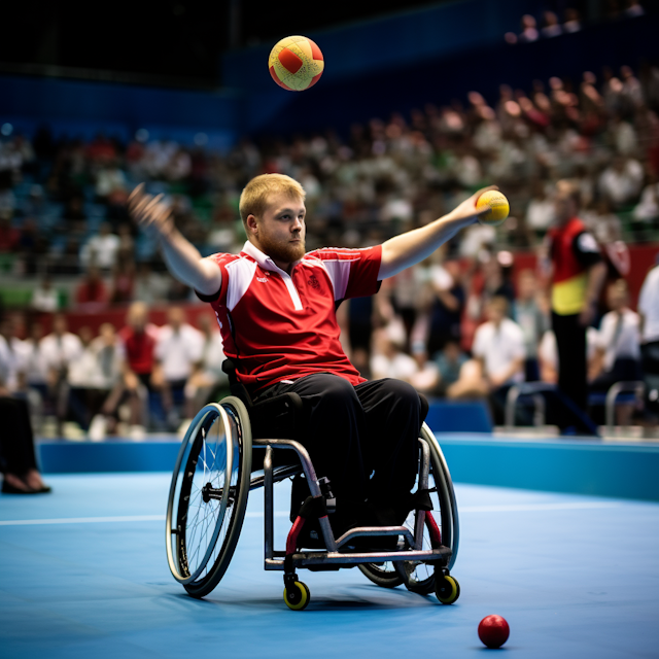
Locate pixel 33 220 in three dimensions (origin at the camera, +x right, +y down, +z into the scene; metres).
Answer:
(-4.31, -1.58, 14.54)

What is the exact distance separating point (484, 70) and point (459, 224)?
14.4 meters

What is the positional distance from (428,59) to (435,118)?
3.23 meters

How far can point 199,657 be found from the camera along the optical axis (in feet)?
7.31

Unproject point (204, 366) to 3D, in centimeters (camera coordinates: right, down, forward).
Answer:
(-128, 37, 1019)

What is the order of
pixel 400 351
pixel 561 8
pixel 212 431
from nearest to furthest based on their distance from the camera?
1. pixel 212 431
2. pixel 400 351
3. pixel 561 8

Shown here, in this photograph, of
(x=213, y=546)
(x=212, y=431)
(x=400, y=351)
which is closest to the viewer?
(x=213, y=546)

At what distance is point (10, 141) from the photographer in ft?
55.7

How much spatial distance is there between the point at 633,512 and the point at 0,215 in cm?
1150

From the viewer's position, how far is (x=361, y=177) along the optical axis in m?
14.8

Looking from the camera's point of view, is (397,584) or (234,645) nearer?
(234,645)

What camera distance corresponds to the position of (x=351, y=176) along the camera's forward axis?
596 inches

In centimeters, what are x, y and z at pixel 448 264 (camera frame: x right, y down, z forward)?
(116, -64, 977)

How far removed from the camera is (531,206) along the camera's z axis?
1076 centimetres

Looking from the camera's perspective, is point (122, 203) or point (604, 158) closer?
point (604, 158)

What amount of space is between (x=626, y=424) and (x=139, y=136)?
48.6ft

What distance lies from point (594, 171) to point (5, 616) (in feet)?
29.5

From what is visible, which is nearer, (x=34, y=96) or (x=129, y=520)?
(x=129, y=520)

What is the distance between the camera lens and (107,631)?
8.25ft

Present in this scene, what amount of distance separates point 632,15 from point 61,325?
917cm

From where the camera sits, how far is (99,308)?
12914mm

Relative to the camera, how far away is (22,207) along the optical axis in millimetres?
15531

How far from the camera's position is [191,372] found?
10258 millimetres
